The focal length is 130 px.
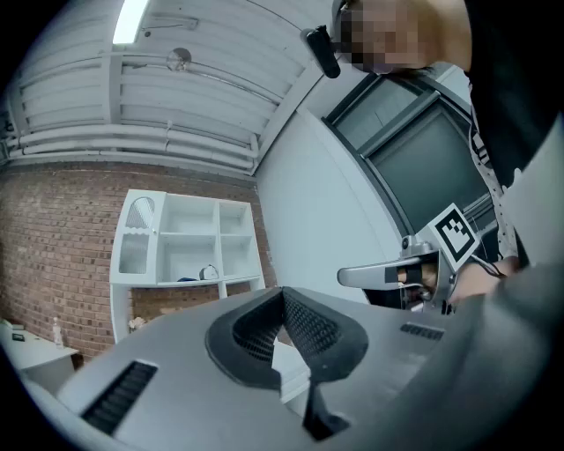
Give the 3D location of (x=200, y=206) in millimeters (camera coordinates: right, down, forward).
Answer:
(-687, -147, 1016)

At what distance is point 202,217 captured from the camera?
3.652ft

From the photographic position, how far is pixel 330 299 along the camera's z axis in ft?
0.266

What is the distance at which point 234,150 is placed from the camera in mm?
1253

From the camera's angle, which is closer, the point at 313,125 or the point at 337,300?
the point at 337,300

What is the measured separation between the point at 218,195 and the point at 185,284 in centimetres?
102.3

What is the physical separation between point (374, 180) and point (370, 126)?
25.24 inches

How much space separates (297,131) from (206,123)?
1062 millimetres

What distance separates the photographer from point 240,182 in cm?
168.1

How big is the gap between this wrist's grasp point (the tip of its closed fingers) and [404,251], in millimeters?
191

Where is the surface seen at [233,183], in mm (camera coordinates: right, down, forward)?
(-624, -515, 1603)

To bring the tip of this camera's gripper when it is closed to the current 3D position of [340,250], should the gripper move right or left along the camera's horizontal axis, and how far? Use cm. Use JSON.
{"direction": "right", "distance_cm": 36.5}

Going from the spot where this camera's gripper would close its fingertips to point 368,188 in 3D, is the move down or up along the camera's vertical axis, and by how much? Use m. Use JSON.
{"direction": "up", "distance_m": 0.247}

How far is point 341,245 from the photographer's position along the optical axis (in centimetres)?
79.4

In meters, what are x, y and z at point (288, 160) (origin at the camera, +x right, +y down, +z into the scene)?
(0.067, -0.641, 1.271)

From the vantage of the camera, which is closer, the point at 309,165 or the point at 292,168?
the point at 309,165

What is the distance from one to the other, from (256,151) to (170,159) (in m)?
0.966

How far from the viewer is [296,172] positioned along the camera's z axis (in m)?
1.172

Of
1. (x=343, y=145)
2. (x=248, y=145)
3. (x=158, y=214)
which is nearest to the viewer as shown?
(x=158, y=214)

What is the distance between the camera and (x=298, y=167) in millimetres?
1152

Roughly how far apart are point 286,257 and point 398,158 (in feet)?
4.050

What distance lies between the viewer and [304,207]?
1.072m

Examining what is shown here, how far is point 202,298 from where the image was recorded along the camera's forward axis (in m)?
0.874

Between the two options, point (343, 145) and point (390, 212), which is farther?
point (343, 145)

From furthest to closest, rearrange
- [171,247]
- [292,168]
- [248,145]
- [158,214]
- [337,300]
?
[248,145] → [292,168] → [171,247] → [158,214] → [337,300]

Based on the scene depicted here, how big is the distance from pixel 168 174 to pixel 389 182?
2059mm

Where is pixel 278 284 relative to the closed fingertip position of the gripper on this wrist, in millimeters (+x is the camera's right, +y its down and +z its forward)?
(-39, 561, 1174)
